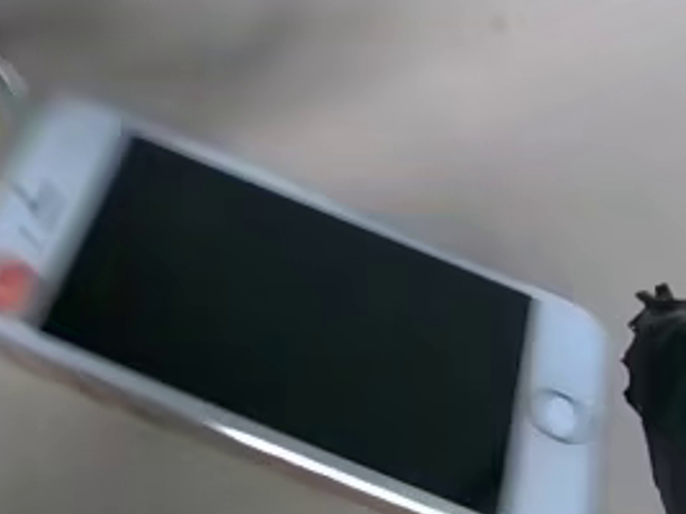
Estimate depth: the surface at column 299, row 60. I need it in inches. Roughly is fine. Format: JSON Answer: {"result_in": 9}
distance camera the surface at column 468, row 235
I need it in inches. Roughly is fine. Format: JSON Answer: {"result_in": 8}
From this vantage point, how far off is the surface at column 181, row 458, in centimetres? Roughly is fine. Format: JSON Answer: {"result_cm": 16}
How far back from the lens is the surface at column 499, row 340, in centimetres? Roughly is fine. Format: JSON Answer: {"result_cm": 20}
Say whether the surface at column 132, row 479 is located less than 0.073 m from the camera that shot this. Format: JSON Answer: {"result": false}
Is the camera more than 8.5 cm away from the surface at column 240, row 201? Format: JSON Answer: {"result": true}
